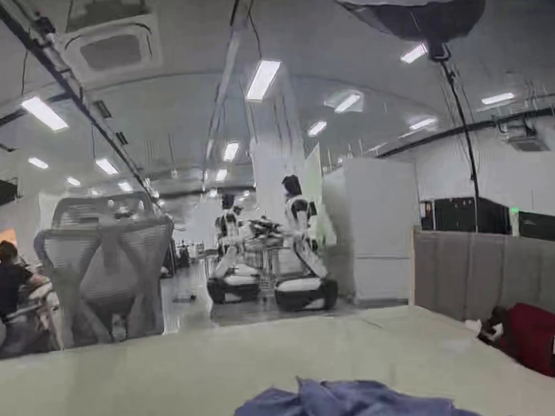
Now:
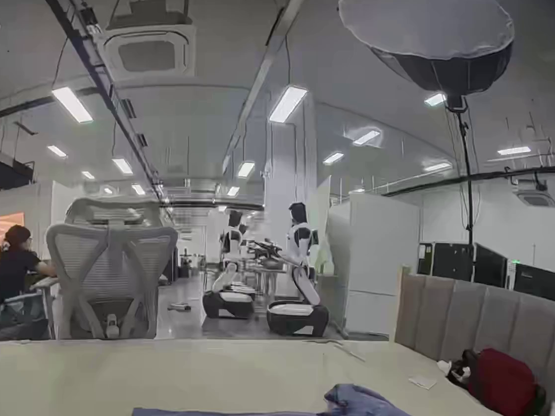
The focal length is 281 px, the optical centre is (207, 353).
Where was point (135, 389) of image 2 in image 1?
[151, 394]
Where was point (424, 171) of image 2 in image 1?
[410, 130]
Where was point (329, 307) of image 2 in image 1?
[337, 277]
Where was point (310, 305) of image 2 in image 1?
[317, 278]
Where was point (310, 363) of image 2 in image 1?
[334, 338]
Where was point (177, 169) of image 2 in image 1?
[162, 161]
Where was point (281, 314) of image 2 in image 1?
[289, 291]
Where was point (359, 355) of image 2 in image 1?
[381, 324]
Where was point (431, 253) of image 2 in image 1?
[431, 211]
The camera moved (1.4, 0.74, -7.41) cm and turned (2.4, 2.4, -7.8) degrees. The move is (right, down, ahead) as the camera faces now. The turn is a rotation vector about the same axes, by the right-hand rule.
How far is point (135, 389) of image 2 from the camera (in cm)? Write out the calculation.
Match in image 1: (151, 394)
Lens distortion: small
Corrected for the turn = (151, 394) rotated by (-2.4, -2.4, 7.8) degrees = (132, 398)
Shift in y = 398 - 389 = 9 px, too small to triangulate
Depth ≈ 69.5 cm
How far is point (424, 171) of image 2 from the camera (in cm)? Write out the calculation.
Match in image 1: (410, 130)
Lens distortion: too large to triangulate
Depth ≈ 500.5 cm
